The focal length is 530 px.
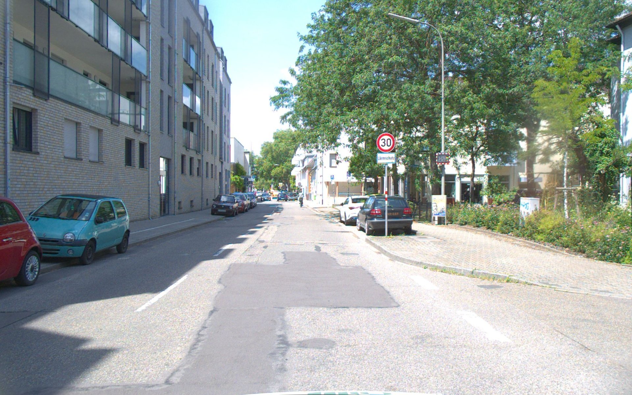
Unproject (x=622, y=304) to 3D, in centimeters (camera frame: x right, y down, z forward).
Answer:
(434, 151, 765)

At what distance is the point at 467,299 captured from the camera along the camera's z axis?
783 centimetres

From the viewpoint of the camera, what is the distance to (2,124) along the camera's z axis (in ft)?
46.4

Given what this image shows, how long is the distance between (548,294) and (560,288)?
2.22 feet

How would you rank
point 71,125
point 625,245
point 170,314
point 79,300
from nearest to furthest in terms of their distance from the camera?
point 170,314
point 79,300
point 625,245
point 71,125

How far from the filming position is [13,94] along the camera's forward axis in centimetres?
1458

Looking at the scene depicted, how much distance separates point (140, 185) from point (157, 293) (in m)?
18.7

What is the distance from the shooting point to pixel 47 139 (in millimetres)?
16501

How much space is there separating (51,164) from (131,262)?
22.0ft

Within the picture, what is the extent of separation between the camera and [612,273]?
32.8 feet

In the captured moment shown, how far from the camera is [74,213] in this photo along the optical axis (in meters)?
13.3

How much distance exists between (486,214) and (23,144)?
16.1 m

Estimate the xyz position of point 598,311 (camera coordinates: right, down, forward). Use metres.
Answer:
(3.69, 1.48, 7.07)

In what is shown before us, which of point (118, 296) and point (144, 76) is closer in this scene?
point (118, 296)

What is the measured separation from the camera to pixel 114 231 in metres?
13.0

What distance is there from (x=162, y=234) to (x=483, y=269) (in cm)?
1333

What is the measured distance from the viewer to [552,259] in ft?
39.3

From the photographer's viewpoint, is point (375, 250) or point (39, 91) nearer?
point (375, 250)

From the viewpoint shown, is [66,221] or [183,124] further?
[183,124]

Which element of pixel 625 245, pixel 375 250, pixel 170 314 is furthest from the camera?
pixel 375 250

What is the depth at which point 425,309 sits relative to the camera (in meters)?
7.15

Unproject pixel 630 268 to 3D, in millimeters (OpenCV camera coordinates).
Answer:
(6158, 1408, 10565)

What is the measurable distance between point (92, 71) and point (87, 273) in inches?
670
